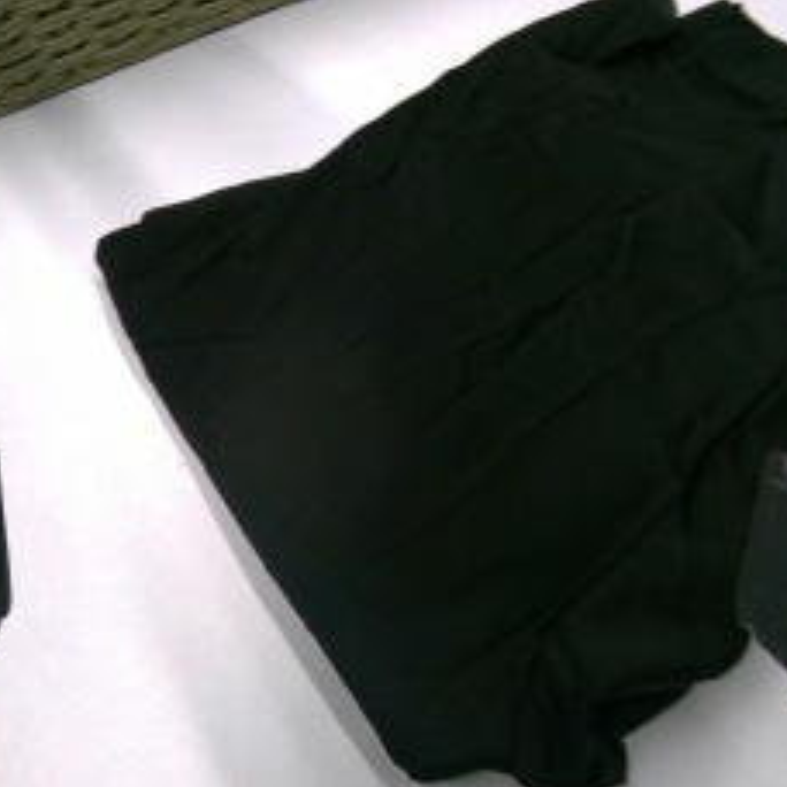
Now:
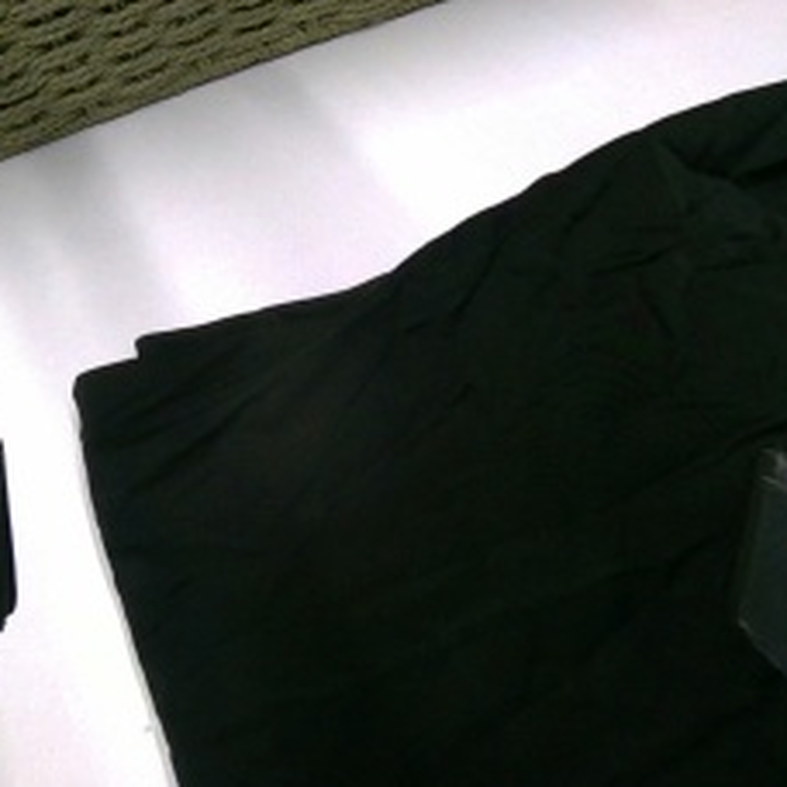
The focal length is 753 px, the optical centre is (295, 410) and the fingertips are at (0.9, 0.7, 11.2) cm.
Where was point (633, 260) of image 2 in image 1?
[520, 120]
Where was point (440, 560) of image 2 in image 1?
[393, 323]
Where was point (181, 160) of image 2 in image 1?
[158, 103]
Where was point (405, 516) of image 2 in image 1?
[364, 299]
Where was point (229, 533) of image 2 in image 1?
[231, 322]
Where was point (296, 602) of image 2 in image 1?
[288, 358]
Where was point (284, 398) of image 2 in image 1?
[264, 234]
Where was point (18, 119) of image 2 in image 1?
[20, 77]
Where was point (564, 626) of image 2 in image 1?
[486, 348]
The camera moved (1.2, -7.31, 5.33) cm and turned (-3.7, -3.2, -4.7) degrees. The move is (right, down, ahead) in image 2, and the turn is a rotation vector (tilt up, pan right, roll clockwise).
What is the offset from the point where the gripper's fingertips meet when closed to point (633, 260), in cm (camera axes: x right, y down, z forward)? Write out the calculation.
Match in image 1: (520, 120)
Lens distortion: small
Corrected for the turn = (520, 120) rotated by (3.7, 3.2, 4.7) degrees = (600, 79)
Shift in y = 79 − 260 = -181 px
Pixels from centre = 79 − 410 = -331 px
Depth = (focal length × move down − pixels from centre × move ahead) / shift = (753 × (-7.31) − (-331) × 5.33) / (-181) = (-5504.43 − (-1764.23)) / (-181) = -3740.2 / (-181) = 20.7 cm
Right of the camera = (x − centre x) × depth / focal length = (633 − 295) × 20.7 / 753 = 9.3 cm
Down from the camera = (y − centre y) × depth / focal length = (260 − 410) × 20.7 / 753 = -4.1 cm
Offset = (right, down, depth) − fingertips = (9.3, -4.1, 20.7) − (0.9, 0.7, 11.2) = (8.4, -4.8, 9.5) cm
Between the fingers? no
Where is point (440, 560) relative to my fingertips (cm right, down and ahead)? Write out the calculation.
Match in image 1: (393, 323)
Lens distortion: small
Corrected for the turn = (393, 323) rotated by (3.7, 3.2, 4.7) degrees = (446, 283)
Shift in y = 283 − 560 = -277 px
Pixels from centre = 283 − 410 = -127 px
Depth = (focal length × move down − pixels from centre × move ahead) / shift = (753 × (-7.31) − (-127) × 5.33) / (-277) = (-5504.43 − (-676.91)) / (-277) = -4827.52 / (-277) = 17.4 cm
Right of the camera = (x − centre x) × depth / focal length = (440 − 295) × 17.4 / 753 = 3.4 cm
Down from the camera = (y − centre y) × depth / focal length = (560 − 410) × 17.4 / 753 = 3.5 cm
Offset = (right, down, depth) − fingertips = (3.4, 3.5, 17.4) − (0.9, 0.7, 11.2) = (2.5, 2.8, 6.2) cm
Between the fingers? no
